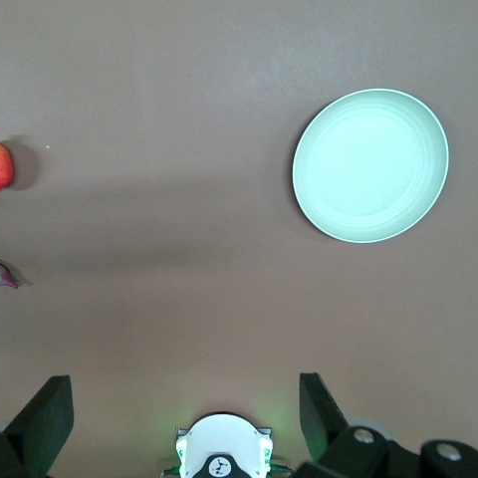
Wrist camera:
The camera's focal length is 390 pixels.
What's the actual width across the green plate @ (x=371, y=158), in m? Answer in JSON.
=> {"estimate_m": 0.228}
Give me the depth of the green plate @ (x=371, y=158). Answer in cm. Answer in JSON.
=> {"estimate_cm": 57.8}
